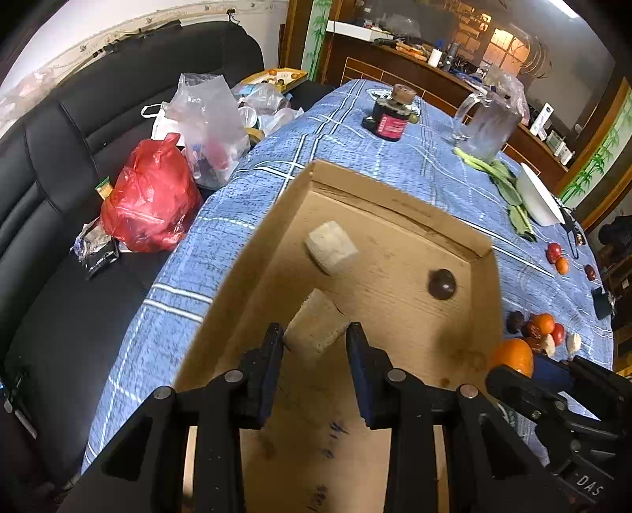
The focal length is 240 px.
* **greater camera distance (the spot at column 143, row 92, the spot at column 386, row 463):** The spot at column 143, row 92
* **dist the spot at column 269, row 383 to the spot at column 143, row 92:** 923 mm
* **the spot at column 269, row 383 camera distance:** 81 mm
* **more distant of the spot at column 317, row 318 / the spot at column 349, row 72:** The spot at column 349, row 72
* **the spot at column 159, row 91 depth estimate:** 538 mm
